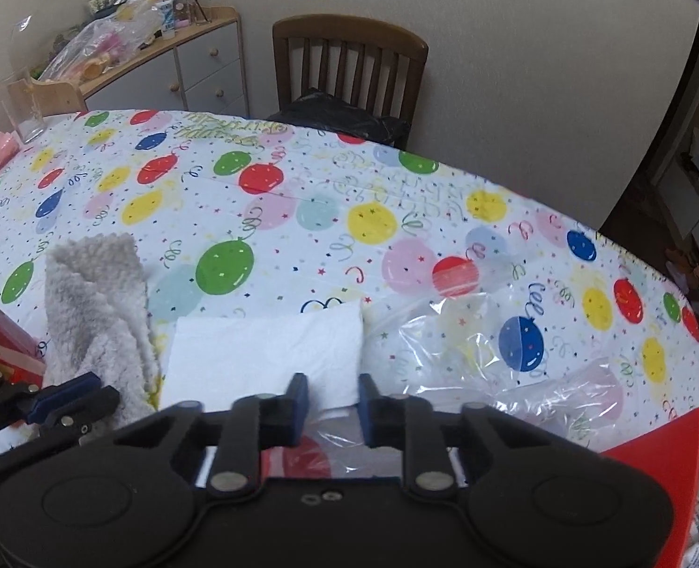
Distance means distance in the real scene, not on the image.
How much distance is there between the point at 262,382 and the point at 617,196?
1.19 m

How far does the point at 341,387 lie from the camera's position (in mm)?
186

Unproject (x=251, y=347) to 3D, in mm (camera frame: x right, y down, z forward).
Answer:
(-60, 38, 206)

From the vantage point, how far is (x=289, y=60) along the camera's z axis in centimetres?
85.5

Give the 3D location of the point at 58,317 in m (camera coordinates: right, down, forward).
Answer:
(-0.184, 0.019, 0.164)

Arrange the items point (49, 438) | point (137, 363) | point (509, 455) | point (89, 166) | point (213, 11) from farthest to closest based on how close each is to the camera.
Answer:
1. point (213, 11)
2. point (89, 166)
3. point (137, 363)
4. point (49, 438)
5. point (509, 455)

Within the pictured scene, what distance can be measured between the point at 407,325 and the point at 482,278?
76 millimetres

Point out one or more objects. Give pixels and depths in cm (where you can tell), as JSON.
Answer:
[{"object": "clear plastic bag", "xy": [481, 350]}, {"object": "napkin", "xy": [266, 350], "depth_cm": 20.4}]

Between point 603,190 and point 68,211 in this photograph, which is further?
point 603,190

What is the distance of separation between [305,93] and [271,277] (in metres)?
0.87

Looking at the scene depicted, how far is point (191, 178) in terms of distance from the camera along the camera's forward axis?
11.92 inches

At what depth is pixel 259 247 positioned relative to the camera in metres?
0.26

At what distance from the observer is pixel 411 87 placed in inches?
30.02

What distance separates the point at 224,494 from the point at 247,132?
38.0cm

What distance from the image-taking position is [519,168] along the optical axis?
946mm

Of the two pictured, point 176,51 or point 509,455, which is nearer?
point 509,455

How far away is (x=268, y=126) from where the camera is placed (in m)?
0.36

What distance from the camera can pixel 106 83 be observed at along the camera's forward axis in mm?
472
